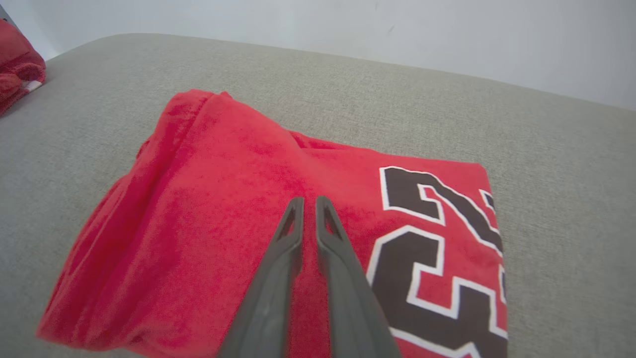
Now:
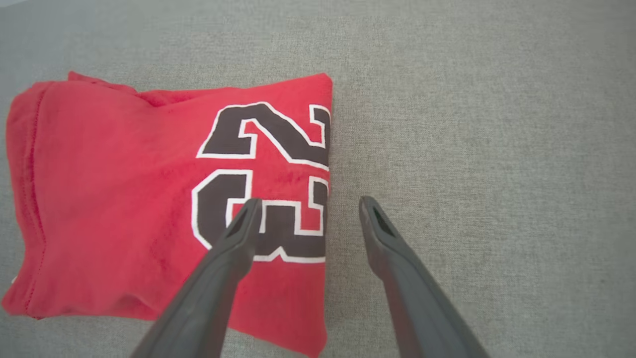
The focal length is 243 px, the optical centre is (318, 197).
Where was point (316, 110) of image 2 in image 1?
[486, 196]
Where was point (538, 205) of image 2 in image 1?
out of view
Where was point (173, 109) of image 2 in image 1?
[320, 154]
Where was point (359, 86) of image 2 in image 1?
[495, 184]
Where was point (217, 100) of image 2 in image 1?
[371, 158]
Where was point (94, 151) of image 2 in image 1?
[240, 169]
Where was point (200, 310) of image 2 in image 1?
on the gripper
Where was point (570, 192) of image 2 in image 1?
out of view
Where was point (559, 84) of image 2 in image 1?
out of view
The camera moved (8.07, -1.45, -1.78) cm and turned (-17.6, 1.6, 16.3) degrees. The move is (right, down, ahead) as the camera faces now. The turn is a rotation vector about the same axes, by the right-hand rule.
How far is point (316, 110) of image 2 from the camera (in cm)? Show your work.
Same point in image 1: (486, 196)
Lens distortion: small
With the camera's turn undone = (486, 196) rotated by (17.6, -1.6, -16.3) degrees = (471, 70)
Parallax in x = 471 - 316 = 155 px
Pixels from centre = 471 - 318 = 153 px
Depth = (focal length × move right - pixels from centre × move ahead) / parallax = (243 × 8.07 - 153 × (-1.78)) / 155 = (1961.01 - (-272.34)) / 155 = 2233.35 / 155 = 14.4 cm
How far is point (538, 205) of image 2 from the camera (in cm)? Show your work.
Same point in image 1: out of view, so can't triangulate
Depth by eye ≈ 14.6 cm
